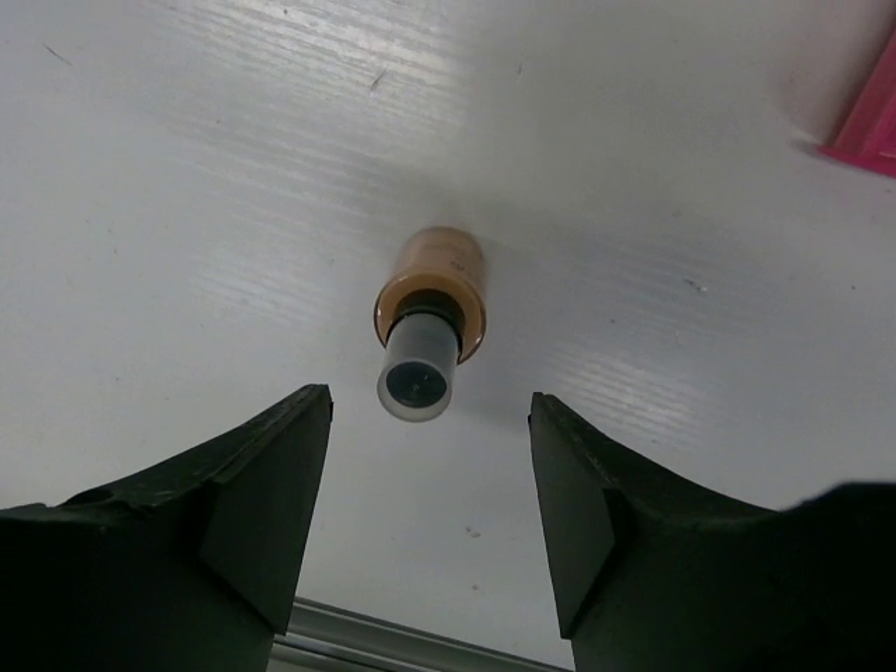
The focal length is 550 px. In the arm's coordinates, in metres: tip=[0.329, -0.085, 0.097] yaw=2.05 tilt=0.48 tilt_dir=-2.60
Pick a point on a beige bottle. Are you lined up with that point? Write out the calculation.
Beige bottle: at (430, 307)
Where the gripper would land: (425, 402)
Error right in the picture ≈ 0.000 m
Error up in the picture ≈ 0.021 m
Picture right, in the arm's axes = (cos(yaw), sin(yaw)) = (cos(2.05), sin(2.05)) = (-0.461, 0.887)
Picture up, in the arm's axes = (-sin(yaw), cos(yaw)) = (-0.887, -0.461)
Move = error right · picture right + error up · picture up = 0.000 · (-0.461, 0.887) + 0.021 · (-0.887, -0.461) = (-0.019, -0.010) m
Target = tip + move = (0.329, -0.085) + (-0.019, -0.010) = (0.310, -0.095) m
Length of the move = √((-0.019)² + (-0.010)²) = 0.021 m
Lined up (within 0.02 m)? 0.021 ≥ 0.02, so no
